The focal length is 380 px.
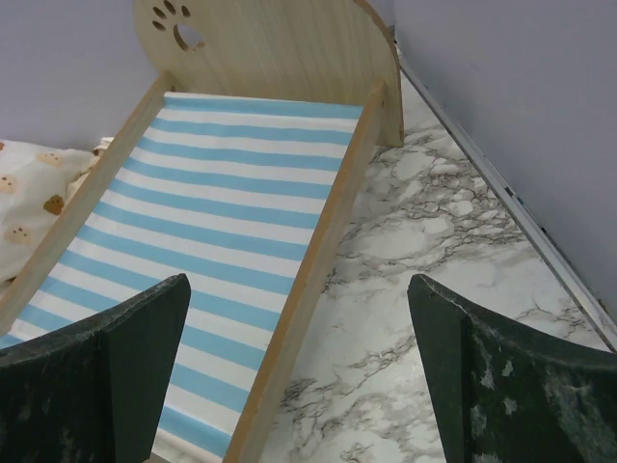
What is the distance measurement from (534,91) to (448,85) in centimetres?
19.8

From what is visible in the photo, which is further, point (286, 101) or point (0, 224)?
point (0, 224)

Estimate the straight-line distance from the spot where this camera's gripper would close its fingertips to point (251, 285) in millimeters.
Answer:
272

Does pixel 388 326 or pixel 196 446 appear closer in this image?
pixel 196 446

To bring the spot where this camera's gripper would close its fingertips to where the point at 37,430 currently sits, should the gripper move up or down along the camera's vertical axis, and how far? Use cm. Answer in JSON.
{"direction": "down", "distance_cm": 1.7}

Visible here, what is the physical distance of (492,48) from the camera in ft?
1.45

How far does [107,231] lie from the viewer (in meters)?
0.50

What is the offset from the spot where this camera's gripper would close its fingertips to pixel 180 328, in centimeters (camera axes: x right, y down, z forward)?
(-4.3, 1.6, -0.8)

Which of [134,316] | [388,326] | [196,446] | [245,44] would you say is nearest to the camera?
[134,316]

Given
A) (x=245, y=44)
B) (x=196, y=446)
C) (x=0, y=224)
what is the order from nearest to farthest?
(x=196, y=446)
(x=245, y=44)
(x=0, y=224)

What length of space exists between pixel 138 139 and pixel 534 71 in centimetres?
52.2

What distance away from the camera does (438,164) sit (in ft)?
1.73

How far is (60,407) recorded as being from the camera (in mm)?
75

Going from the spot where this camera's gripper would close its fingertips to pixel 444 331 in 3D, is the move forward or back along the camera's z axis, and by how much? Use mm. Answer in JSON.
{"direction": "back", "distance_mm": 40}

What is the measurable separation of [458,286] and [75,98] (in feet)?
2.19

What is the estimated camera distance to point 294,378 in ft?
1.44

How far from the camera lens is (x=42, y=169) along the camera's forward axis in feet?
1.99

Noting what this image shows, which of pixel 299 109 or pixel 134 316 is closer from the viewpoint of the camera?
pixel 134 316

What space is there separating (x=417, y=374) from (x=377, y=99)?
31.6 cm

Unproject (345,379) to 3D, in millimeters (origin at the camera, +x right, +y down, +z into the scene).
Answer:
(38, 163, 423)

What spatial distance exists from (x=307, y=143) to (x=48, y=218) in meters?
0.46

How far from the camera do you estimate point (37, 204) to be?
0.59 meters

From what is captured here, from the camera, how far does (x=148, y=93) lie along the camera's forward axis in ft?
1.89

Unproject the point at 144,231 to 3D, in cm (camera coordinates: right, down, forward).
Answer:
(-21.9, -0.4, 49.2)

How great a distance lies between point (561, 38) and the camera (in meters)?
0.34

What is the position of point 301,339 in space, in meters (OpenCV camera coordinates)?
(-0.010, 0.104, 0.376)

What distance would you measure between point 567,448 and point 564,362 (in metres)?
0.01
